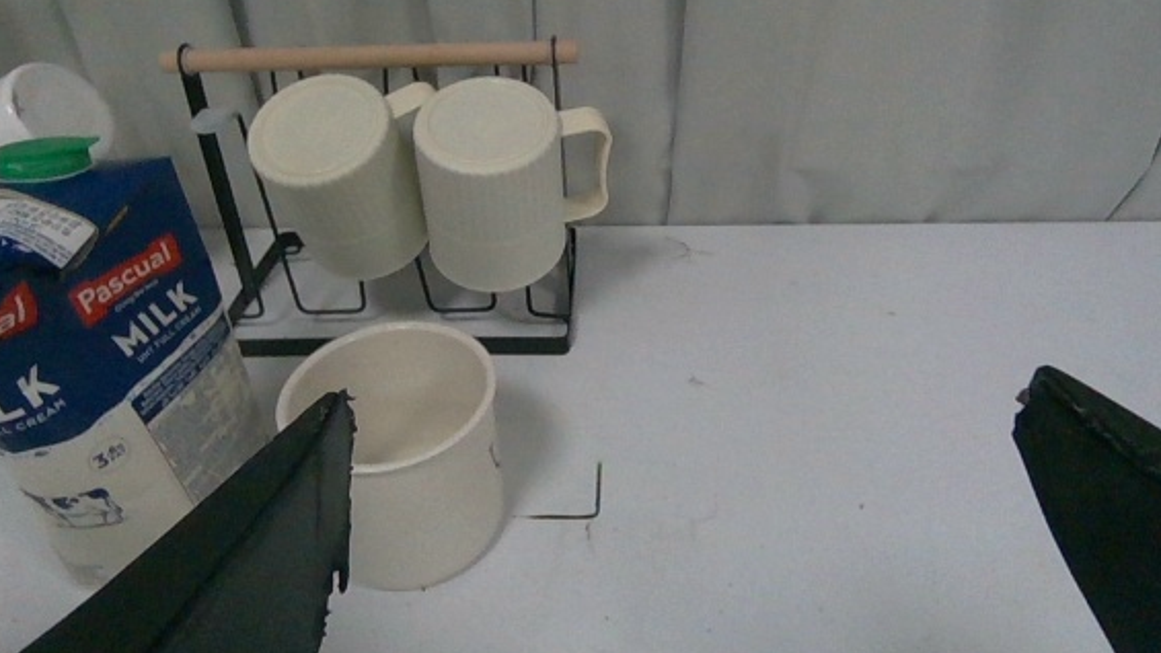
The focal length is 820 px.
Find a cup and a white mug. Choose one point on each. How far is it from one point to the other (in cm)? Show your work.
Cup: at (418, 378), depth ≈ 40.5 cm
White mug: at (331, 161), depth ≈ 41.3 cm
Difference in the image plane ≈ 11.8 cm
Depth difference = 41.3 - 40.5 = 0.8 cm
Distance = √(difference in the image plane² + depth difference²) = √(11.8² + 0.8²) = 11.8 cm
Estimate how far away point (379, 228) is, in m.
0.448
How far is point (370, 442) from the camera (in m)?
0.414
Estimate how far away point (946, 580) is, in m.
0.366
